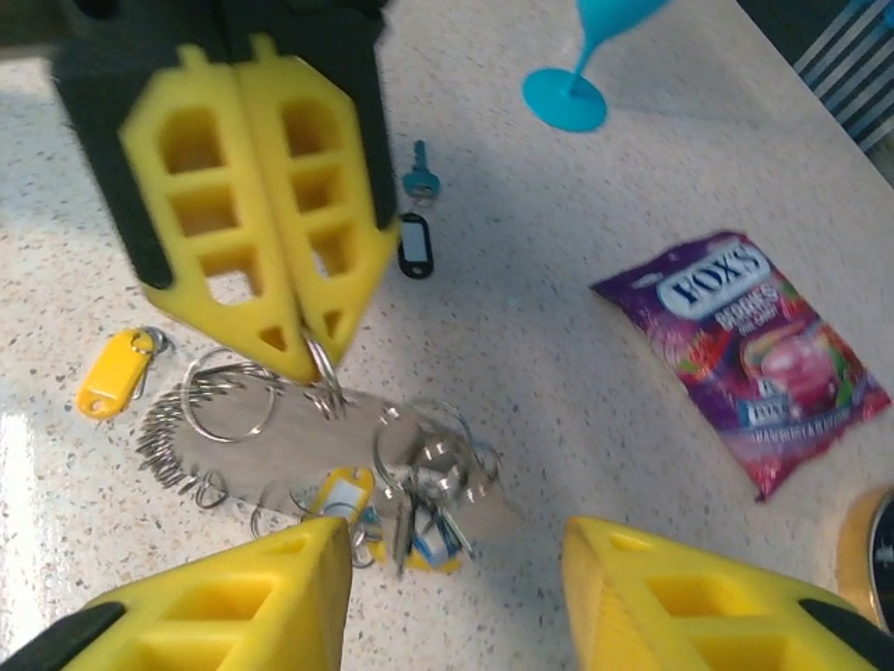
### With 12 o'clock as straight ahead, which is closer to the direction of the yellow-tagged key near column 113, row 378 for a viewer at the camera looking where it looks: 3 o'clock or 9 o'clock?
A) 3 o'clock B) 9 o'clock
B

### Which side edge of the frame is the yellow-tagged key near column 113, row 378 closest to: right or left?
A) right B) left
B

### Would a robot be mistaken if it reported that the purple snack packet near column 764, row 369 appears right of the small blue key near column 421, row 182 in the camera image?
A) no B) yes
A

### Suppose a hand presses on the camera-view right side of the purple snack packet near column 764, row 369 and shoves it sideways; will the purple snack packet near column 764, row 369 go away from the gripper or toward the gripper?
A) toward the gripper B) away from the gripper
A

